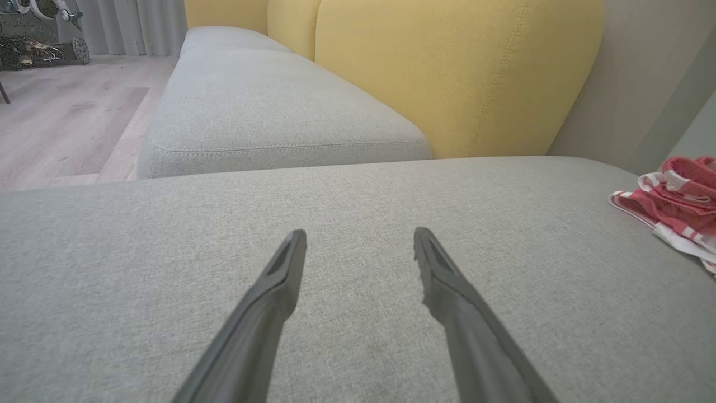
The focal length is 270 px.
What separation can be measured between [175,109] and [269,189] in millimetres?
365

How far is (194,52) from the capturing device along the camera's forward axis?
1.003 m

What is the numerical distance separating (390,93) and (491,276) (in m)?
0.714

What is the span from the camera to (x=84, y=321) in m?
0.136

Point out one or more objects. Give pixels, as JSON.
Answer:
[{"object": "garment", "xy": [679, 193]}]

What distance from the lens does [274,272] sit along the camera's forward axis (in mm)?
87

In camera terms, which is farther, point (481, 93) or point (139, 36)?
point (139, 36)

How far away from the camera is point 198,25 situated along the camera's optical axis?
212.7 cm

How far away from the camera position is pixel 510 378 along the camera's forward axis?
0.052 metres

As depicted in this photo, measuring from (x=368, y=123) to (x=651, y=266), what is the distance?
46.5 cm

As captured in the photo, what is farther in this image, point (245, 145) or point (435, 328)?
point (245, 145)

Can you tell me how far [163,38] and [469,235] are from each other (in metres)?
3.682

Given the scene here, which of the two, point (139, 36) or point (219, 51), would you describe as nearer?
point (219, 51)

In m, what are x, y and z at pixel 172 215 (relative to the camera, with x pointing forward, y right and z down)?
(0.217, -0.150, 0.002)

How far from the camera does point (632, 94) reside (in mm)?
554

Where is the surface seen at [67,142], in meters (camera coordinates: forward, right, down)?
(1.049, -1.182, -0.287)

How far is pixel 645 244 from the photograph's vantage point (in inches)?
10.18

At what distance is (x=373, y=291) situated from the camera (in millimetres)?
172
